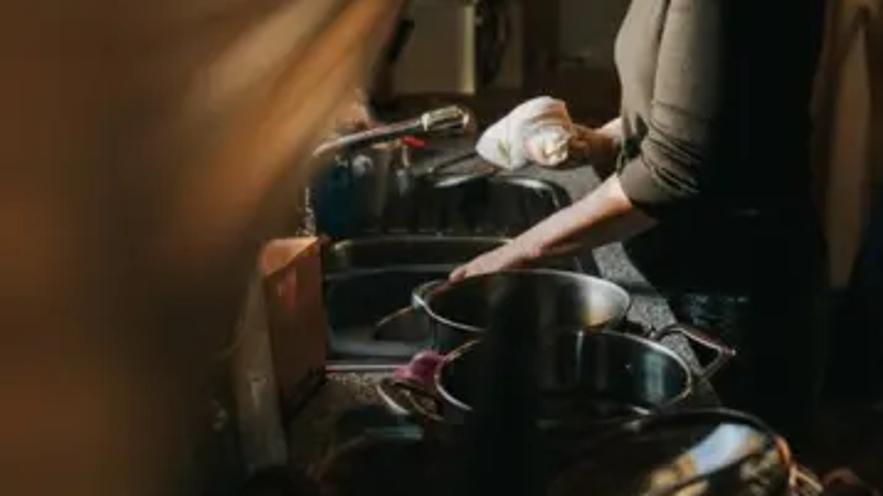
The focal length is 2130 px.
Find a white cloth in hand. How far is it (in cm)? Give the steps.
Pixel: (529, 136)
Edges: (477, 151), (570, 122)
Apparent size = √((570 - 477)² + (151 - 122)²) = 97 px
Actual size ≈ 14.3 cm
Depth = focal length · actual size / apparent size = 2130 · 14.3 / 97 = 314.0 cm
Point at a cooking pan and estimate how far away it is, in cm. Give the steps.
Pixel: (573, 378)
Edges: (381, 393), (733, 356)
Apparent size = √((733 - 381)² + (393 - 356)²) = 354 px
Actual size ≈ 38.4 cm
Depth = focal length · actual size / apparent size = 2130 · 38.4 / 354 = 231.1 cm
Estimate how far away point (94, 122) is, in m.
1.510
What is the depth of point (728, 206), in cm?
311.5
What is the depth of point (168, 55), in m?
1.561
